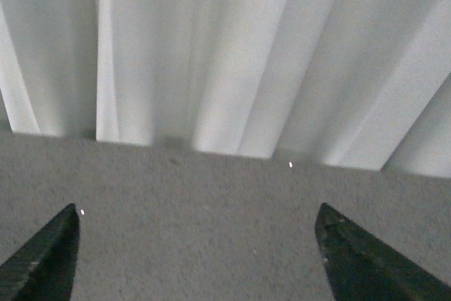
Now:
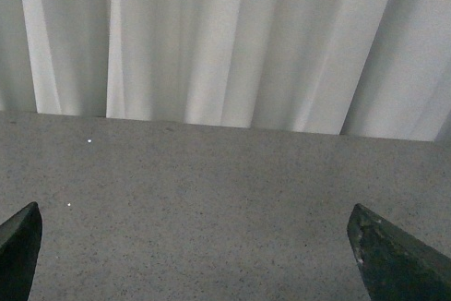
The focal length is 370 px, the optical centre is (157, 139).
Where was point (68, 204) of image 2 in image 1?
hidden
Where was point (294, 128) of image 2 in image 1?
[327, 162]
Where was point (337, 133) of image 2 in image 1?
[377, 169]
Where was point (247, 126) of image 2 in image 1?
[269, 156]
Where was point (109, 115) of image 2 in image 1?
[99, 139]
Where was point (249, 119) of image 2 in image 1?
[273, 150]
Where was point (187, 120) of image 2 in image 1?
[196, 147]
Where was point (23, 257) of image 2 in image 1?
on the gripper
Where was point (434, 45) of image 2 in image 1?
out of view
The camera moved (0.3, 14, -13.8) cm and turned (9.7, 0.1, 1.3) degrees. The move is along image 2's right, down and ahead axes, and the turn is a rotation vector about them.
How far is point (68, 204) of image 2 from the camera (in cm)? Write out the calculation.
Same point in image 1: hidden, so can't triangulate
Depth: about 48.4 cm
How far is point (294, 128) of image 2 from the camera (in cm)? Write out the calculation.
Same point in image 1: (327, 162)
Lens distortion: small
With the camera's turn undone = (327, 162) rotated by (-9.7, -0.1, -1.3) degrees = (332, 222)
Shift in y = 222 - 128 = 94 px
Pixels from centre = 222 - 139 = 83 px
Depth = (focal length * move down - pixels from centre * move ahead) / shift = (370 * 14 - 83 * (-13.8)) / 94 = (5180 - (-1145.4)) / 94 = 6325.4 / 94 = 67.3 cm
